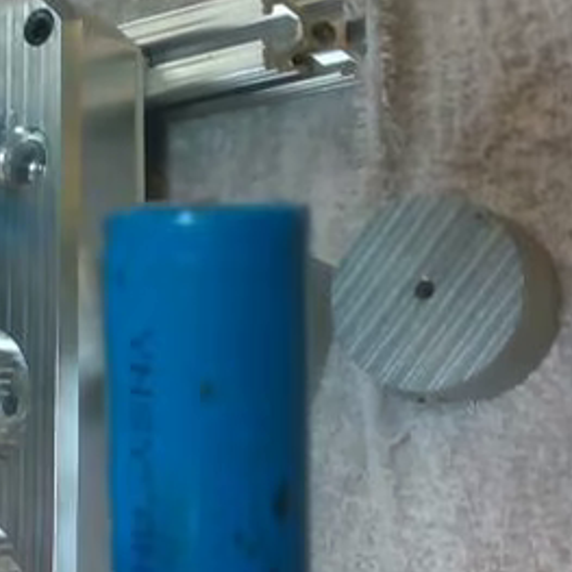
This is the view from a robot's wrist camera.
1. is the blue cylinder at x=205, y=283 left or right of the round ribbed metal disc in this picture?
left
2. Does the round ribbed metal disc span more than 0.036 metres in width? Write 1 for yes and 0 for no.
1
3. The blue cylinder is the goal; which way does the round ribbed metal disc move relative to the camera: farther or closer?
closer
